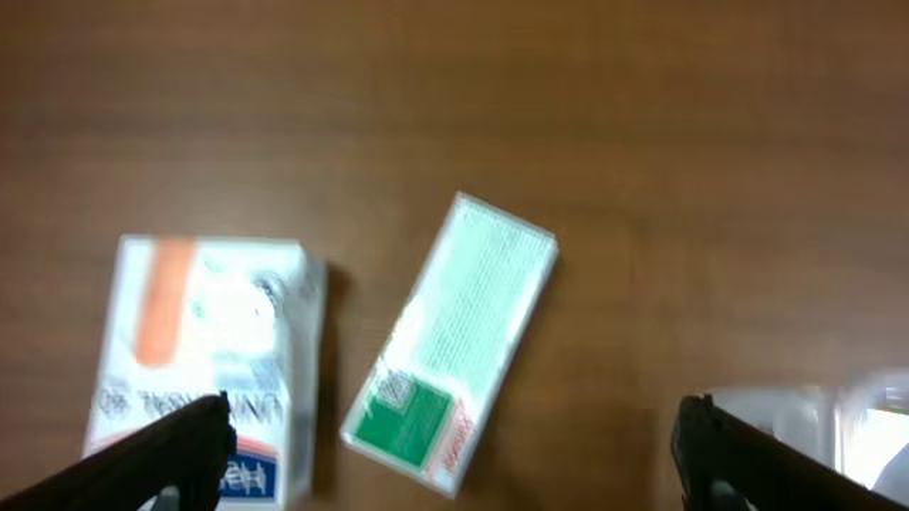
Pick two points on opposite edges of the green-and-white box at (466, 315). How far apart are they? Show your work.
Actual span ≈ 12.2 cm
Edges: (394, 468), (513, 216)
Span in pixels = sqrt((513 - 394)^2 + (468 - 216)^2) = 279 px
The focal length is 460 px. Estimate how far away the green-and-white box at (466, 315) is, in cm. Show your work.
Distance = focal length * actual span / span in pixels = 460 * 12.2 / 279 = 20.1 cm
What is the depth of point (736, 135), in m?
0.261
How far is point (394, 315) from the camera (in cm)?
23.1
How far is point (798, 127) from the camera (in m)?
0.263
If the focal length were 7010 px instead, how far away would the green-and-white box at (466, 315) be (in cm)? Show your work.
Distance = focal length * actual span / span in pixels = 7010 * 12.2 / 279 = 306.5 cm
